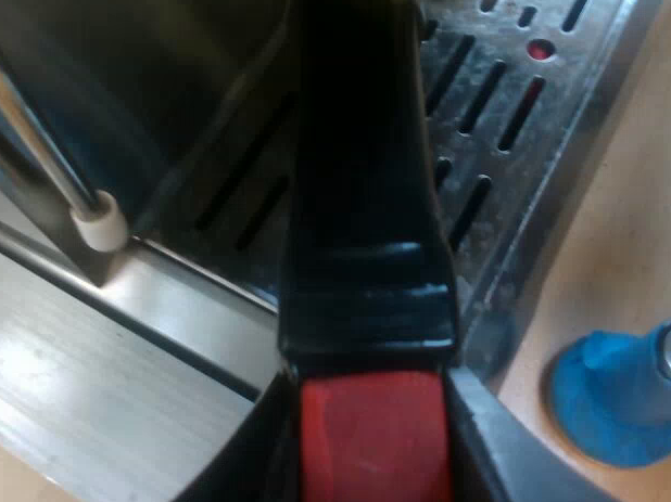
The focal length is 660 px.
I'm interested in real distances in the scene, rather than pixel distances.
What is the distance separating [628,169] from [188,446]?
22.5 centimetres

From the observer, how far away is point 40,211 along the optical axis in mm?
190

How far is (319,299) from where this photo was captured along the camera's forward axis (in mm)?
93

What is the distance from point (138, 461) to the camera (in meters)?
0.207

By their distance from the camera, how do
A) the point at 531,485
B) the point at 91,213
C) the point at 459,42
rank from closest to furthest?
the point at 531,485 < the point at 91,213 < the point at 459,42

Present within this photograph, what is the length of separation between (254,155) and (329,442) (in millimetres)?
170

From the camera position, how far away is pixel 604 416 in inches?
9.37

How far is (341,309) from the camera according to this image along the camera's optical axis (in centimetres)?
9.2

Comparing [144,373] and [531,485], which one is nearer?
[531,485]

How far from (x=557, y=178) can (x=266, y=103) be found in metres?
0.111

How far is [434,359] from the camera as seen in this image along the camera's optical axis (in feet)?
0.299

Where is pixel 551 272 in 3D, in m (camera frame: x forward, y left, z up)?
(0.282, -0.092, -0.009)

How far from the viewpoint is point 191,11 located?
0.209 meters

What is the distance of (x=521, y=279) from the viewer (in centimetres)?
22.5

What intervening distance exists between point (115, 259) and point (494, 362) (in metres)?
0.134

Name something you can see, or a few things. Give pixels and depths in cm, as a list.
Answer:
- wooden table (637,236): 28.8 cm
- holder (355,117): 11.1 cm
- blue tamper (611,404): 23.1 cm
- espresso machine (150,84): 20.5 cm
- white-tipped steam wand (96,210): 19.1 cm

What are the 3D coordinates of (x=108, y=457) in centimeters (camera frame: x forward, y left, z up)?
(20.8, 7.1, -6.5)
